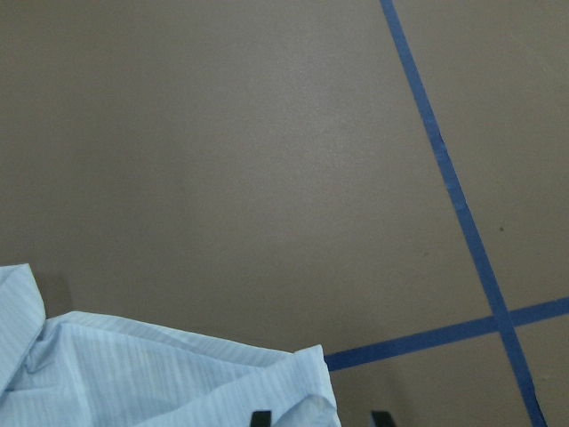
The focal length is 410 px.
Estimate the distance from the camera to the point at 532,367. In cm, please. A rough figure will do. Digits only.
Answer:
25
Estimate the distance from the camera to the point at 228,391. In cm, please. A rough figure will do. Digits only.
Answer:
23
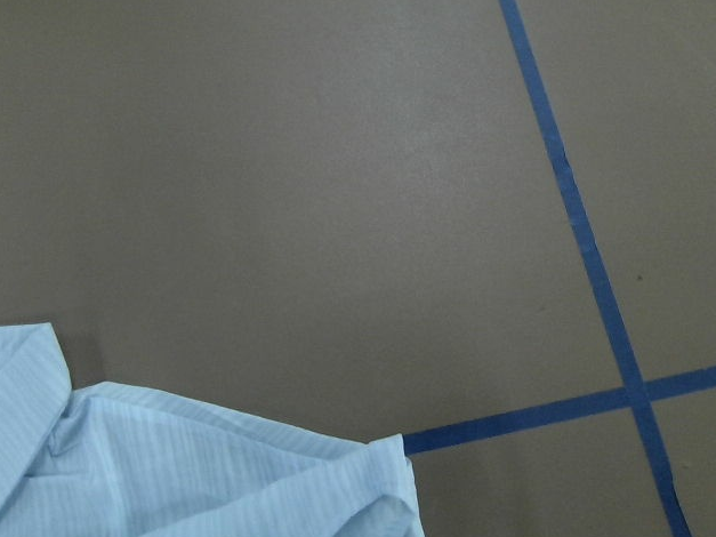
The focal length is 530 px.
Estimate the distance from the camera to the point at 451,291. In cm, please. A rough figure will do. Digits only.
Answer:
28
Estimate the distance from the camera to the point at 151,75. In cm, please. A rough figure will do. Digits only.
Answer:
33
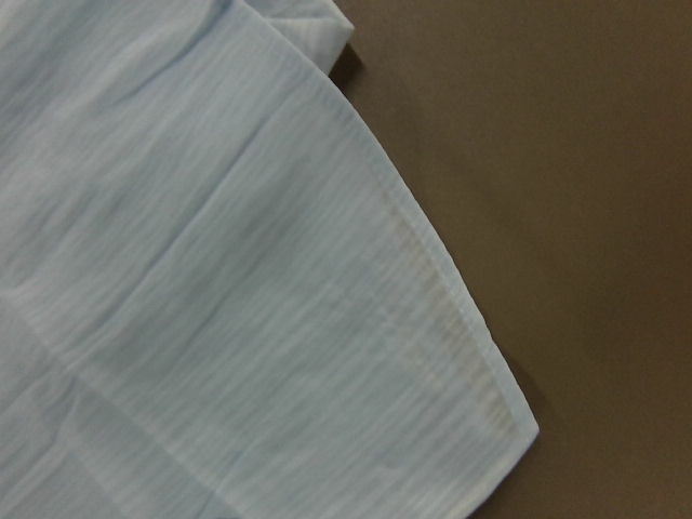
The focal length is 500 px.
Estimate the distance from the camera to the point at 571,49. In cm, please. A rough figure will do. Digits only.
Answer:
19
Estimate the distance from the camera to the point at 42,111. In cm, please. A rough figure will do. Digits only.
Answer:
22
